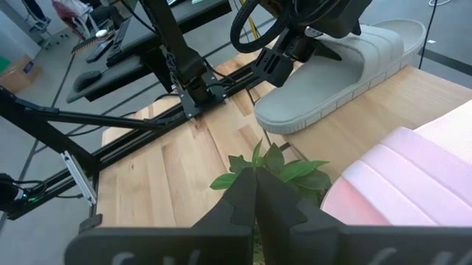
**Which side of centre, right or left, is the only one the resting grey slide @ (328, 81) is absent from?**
left

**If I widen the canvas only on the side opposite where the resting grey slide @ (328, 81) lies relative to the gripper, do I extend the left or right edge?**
left

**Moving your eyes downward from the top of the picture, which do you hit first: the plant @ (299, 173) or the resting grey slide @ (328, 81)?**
the resting grey slide

